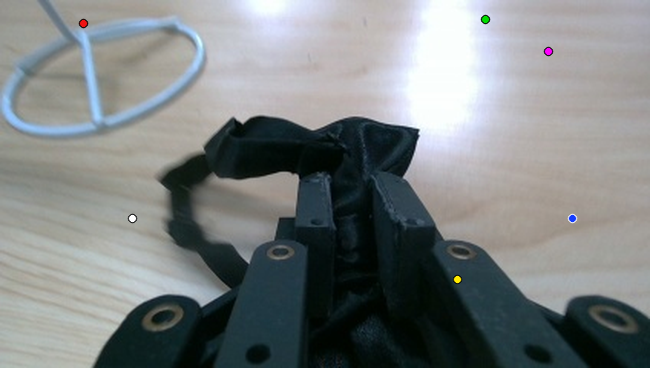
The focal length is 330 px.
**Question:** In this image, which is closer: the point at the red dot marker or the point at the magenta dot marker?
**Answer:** The point at the magenta dot marker, it seems.

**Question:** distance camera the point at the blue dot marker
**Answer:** That's 5.6 inches.

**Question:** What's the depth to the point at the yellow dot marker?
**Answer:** Close to 2.4 inches.

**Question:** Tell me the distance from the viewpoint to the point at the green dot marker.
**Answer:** About 10.0 inches from the camera.

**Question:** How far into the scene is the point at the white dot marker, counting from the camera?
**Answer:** Around 6.2 inches.

